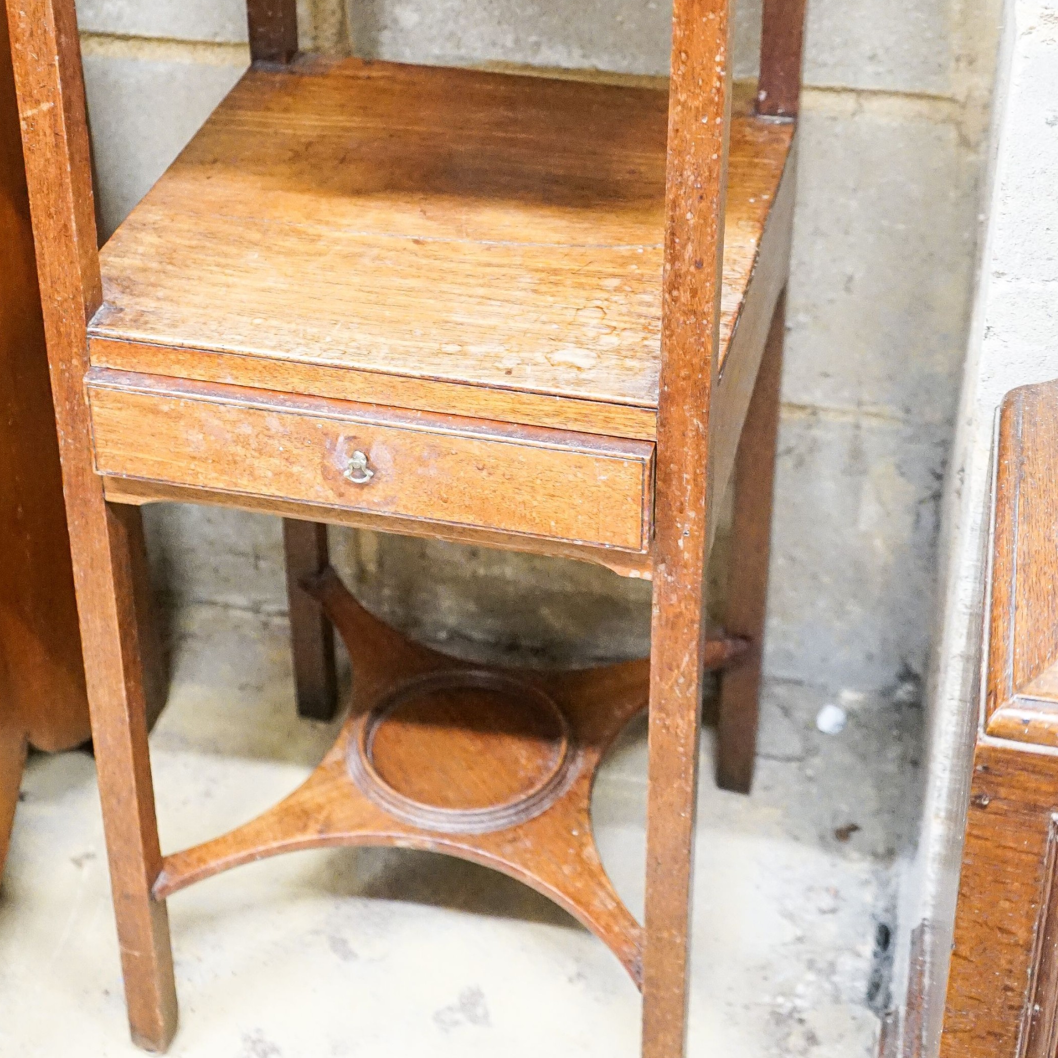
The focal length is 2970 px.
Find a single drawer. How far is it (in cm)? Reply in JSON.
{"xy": [375, 459], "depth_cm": 154.0}
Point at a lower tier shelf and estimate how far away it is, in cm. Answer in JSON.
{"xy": [456, 771], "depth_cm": 187.2}
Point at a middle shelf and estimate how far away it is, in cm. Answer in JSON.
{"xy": [419, 301], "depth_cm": 156.5}
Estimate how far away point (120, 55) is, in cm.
197.4
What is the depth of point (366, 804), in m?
1.82
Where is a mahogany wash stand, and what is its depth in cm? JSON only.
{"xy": [435, 301], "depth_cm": 156.5}
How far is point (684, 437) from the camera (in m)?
1.49
